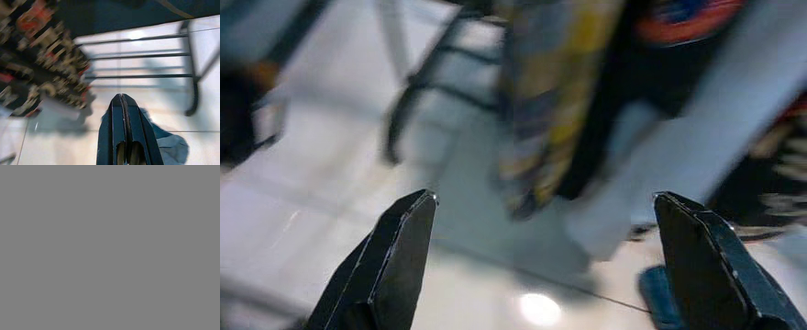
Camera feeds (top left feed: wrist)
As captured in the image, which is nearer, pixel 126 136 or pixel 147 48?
pixel 126 136

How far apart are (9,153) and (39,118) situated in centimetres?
24.6

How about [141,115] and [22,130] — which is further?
[22,130]

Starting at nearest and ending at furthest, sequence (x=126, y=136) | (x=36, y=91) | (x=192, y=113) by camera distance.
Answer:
(x=126, y=136)
(x=36, y=91)
(x=192, y=113)

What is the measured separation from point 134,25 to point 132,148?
850 mm

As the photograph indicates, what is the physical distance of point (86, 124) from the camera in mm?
751

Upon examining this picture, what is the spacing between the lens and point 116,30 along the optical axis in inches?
32.98

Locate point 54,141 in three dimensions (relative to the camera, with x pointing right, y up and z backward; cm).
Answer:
(-31.7, -33.9, -77.2)

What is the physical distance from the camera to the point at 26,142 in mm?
796

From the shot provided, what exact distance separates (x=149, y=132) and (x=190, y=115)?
0.646 metres

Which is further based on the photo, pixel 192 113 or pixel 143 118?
pixel 192 113

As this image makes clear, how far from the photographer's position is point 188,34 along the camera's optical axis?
71.5 centimetres

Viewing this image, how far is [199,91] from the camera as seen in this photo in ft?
2.029

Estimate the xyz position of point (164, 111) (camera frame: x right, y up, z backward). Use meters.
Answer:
(0.254, -0.143, -0.647)

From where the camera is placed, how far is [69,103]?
0.611 m

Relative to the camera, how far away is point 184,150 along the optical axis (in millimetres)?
553

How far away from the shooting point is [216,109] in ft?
1.947

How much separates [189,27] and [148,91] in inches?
16.28

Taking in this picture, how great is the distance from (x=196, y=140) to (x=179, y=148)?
82 mm

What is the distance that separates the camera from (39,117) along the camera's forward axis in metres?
0.829

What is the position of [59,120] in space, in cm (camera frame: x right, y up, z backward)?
(-29.5, -23.0, -79.9)

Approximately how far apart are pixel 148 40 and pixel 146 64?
0.148 m

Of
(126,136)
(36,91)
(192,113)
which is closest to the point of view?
(126,136)
